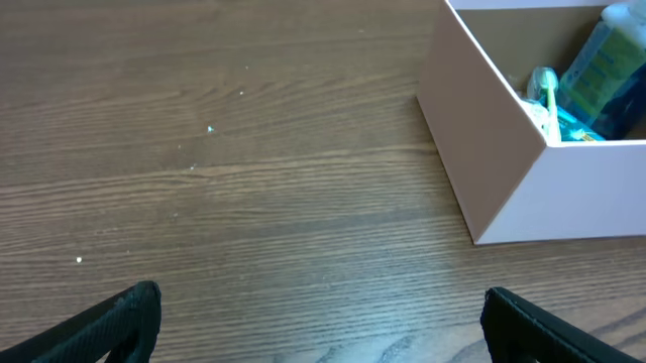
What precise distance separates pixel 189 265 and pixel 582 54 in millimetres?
375

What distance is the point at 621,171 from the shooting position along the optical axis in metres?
0.18

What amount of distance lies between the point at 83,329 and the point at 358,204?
0.698ft

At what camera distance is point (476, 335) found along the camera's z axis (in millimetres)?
200

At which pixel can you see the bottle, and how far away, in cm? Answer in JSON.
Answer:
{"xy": [604, 70], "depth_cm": 27.2}

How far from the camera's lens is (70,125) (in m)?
0.32

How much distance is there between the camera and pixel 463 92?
24.7cm

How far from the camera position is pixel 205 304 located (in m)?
0.21

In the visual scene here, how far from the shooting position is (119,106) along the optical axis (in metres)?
0.34

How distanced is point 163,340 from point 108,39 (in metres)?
0.42

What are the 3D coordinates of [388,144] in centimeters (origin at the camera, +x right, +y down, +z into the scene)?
(6.0, -3.5, 30.8)

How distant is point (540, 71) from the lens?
0.33 metres

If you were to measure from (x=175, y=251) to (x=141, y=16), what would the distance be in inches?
16.37

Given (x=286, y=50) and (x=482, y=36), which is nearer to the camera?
(x=482, y=36)

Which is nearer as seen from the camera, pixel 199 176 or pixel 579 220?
pixel 579 220

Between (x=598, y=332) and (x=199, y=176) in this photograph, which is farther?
(x=199, y=176)

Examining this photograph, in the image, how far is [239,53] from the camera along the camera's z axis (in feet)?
1.35

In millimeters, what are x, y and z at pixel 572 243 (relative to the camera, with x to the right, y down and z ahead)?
(185, 46, 242)
